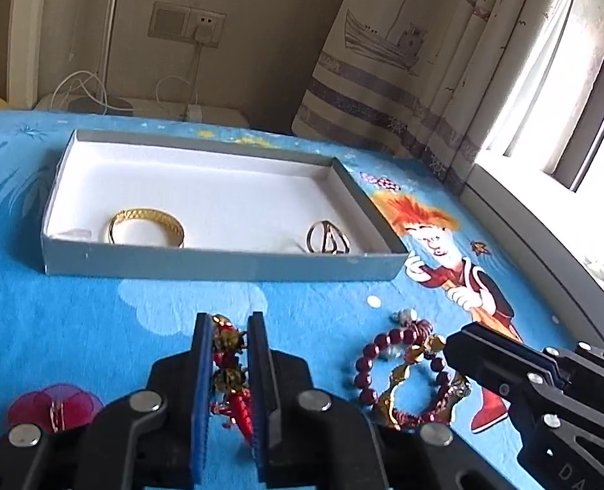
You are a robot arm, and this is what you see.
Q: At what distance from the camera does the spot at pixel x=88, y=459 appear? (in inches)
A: 2.2 inches
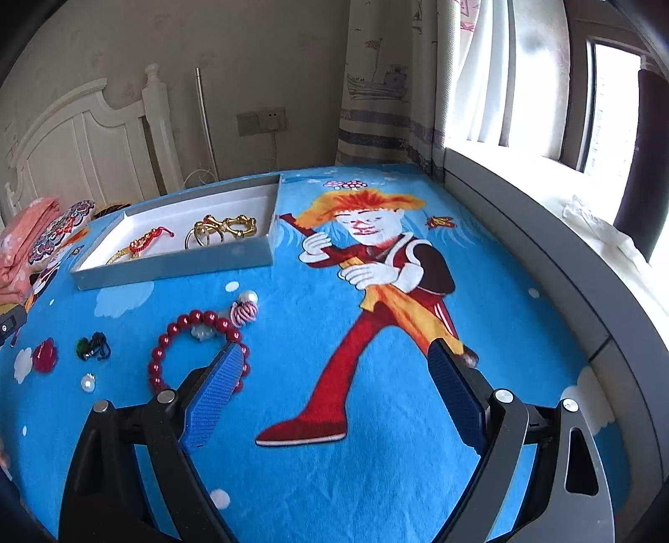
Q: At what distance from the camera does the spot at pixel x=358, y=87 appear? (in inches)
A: 19.4 inches
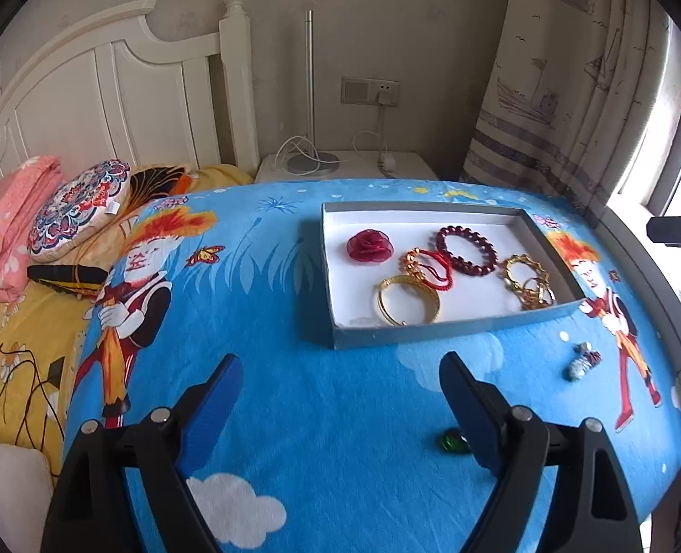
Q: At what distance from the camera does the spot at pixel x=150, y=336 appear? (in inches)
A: 8.8 inches
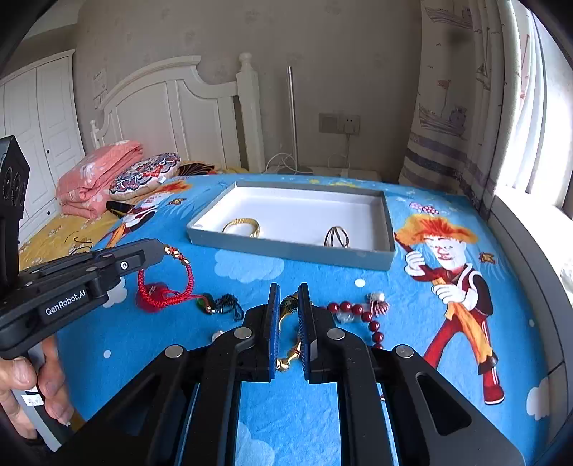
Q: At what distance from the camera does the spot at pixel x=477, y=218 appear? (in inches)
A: 13.0 inches
